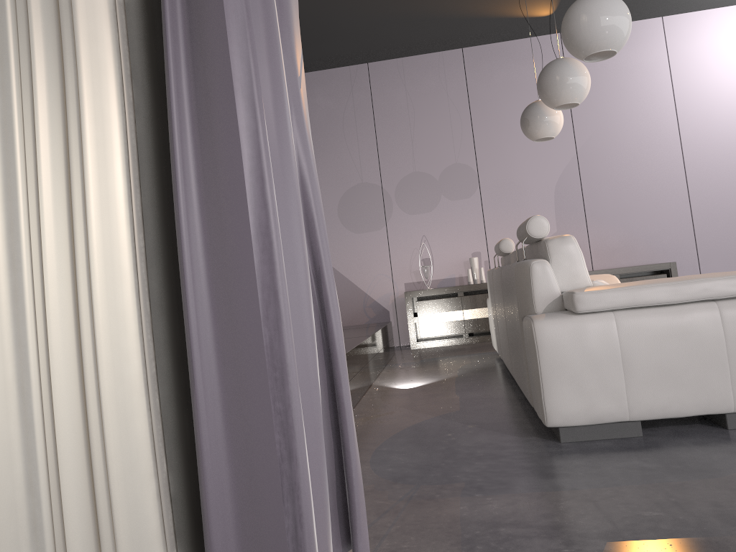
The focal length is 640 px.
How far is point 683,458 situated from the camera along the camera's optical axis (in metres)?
1.96

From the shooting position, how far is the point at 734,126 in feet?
20.5

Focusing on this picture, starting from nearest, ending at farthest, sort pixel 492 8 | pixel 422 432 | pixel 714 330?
1. pixel 714 330
2. pixel 422 432
3. pixel 492 8

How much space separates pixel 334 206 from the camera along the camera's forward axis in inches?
264

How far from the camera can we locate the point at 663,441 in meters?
2.15

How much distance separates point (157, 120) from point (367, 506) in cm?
130

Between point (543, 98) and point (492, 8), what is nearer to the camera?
point (543, 98)

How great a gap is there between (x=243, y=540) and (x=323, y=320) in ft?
2.10

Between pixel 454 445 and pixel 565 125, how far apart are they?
480 cm

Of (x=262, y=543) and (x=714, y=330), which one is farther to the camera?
(x=714, y=330)

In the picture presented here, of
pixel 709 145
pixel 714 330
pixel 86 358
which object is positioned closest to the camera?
pixel 86 358

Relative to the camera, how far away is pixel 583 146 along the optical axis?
6.41 metres

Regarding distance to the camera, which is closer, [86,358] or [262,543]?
[86,358]

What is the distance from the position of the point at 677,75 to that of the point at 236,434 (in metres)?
6.66

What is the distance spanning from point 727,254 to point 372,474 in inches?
211

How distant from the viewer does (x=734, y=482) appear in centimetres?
171

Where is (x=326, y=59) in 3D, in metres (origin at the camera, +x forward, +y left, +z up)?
(6.51, 0.42, 1.89)

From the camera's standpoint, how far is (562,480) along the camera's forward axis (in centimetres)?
188

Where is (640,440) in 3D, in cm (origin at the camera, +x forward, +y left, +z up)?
(219, -94, -68)

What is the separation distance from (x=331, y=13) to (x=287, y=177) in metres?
4.79

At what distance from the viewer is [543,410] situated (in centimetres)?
227

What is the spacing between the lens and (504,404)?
307 cm

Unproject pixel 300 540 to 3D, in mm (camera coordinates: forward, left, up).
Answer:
(901, 96, -418)
